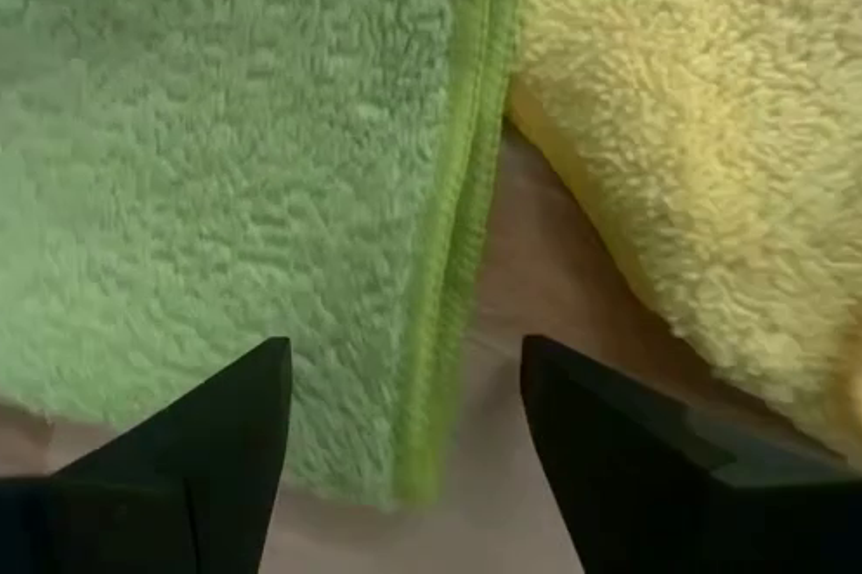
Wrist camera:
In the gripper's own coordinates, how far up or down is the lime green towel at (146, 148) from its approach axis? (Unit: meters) For the arm to point straight at the lime green towel at (146, 148), its up/down shift in gripper coordinates is 0.035 m up.
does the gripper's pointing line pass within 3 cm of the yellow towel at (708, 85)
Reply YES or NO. NO
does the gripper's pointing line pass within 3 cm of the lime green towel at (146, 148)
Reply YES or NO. NO
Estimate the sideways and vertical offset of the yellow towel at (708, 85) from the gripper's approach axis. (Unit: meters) Aligning the claw with the yellow towel at (708, 85) in the gripper's frame takes 0.050 m right and 0.050 m up.
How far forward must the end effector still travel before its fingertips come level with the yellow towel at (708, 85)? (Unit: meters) Close to 0.006 m.
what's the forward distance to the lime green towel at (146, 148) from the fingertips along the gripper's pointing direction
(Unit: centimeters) The lime green towel at (146, 148) is 3.2 cm ahead.
